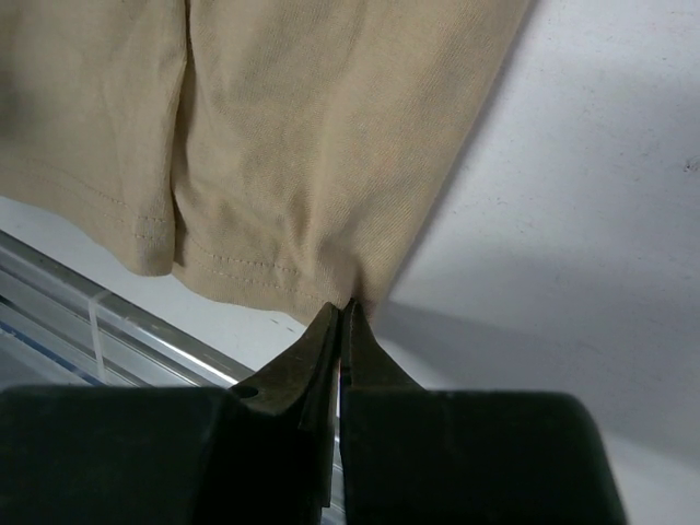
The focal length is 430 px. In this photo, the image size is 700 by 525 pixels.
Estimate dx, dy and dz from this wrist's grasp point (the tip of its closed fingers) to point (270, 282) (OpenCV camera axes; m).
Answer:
(-0.027, -0.010, 0.009)

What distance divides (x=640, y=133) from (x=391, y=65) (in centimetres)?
6.2

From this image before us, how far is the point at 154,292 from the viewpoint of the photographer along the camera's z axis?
203 mm

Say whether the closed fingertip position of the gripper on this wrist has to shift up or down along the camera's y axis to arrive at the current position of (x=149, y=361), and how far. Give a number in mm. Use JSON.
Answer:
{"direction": "down", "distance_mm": 35}

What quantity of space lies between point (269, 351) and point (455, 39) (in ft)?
0.455

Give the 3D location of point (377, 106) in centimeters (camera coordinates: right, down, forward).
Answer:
(0.5, -4.1, 11.6)

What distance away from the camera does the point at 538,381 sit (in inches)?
5.36

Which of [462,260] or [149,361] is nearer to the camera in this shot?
[462,260]

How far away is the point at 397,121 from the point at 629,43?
0.179 feet

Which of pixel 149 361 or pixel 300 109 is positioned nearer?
pixel 300 109

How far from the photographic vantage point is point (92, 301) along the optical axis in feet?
0.735

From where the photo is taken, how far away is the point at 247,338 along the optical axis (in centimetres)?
18.8

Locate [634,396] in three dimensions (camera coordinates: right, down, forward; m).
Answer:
(0.081, 0.040, 0.125)

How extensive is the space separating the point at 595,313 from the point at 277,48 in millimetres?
117

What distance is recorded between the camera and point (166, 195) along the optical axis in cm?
15.9

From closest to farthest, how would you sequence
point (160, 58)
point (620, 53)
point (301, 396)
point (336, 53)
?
point (301, 396)
point (620, 53)
point (336, 53)
point (160, 58)

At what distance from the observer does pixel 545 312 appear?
0.126 metres

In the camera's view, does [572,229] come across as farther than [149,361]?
No

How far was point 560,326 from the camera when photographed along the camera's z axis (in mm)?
126

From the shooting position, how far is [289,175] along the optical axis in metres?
0.137

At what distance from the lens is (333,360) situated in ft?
0.325

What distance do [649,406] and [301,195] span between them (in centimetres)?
12.2

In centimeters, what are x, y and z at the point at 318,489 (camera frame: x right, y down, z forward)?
(-0.7, 3.8, 7.0)

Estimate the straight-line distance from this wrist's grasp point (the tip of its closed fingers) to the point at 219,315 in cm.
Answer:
7.0

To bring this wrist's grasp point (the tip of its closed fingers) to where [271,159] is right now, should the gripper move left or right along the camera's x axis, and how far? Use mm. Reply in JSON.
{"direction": "left", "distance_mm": 23}

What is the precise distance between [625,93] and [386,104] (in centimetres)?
5.6

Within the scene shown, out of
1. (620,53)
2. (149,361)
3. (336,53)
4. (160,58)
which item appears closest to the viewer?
(620,53)
